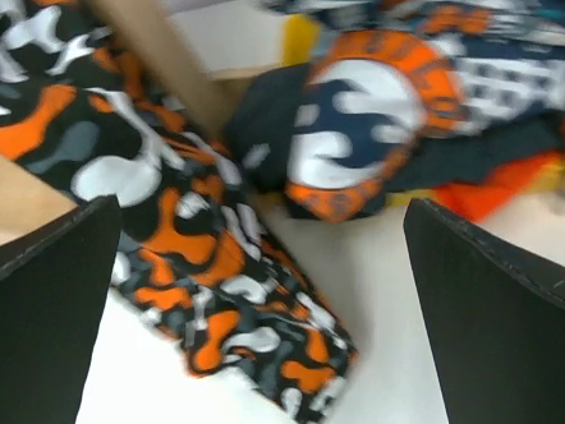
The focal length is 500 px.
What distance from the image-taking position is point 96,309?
0.432ft

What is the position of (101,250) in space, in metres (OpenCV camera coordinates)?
(-0.049, 0.010, 0.134)

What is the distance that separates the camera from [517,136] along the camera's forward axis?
1.162 feet

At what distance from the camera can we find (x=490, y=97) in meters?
0.326

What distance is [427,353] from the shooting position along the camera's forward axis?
1.408 ft

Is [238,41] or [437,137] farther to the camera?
[238,41]

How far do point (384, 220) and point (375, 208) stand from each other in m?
0.110

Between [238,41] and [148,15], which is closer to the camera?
[148,15]

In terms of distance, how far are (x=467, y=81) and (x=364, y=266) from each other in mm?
211

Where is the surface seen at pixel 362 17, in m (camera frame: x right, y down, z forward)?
(0.058, -0.142, 0.358)

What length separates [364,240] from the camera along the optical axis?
0.492 m

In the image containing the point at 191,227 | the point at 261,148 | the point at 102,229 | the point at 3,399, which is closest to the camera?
the point at 3,399

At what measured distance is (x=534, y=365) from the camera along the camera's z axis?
0.089 meters

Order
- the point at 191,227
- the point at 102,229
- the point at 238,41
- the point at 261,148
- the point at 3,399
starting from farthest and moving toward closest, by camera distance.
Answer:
1. the point at 238,41
2. the point at 261,148
3. the point at 191,227
4. the point at 102,229
5. the point at 3,399

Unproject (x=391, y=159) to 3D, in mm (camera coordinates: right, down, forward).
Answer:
(75, -38, 346)

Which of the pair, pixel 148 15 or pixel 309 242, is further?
pixel 309 242

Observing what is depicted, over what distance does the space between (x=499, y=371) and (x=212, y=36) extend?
0.693 metres

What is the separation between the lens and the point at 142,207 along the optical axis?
0.271 metres

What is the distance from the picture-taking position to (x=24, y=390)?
0.317ft

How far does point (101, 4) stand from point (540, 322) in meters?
0.336

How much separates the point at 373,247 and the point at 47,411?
1.326 feet

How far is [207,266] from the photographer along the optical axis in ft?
1.025

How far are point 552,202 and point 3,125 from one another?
0.409m
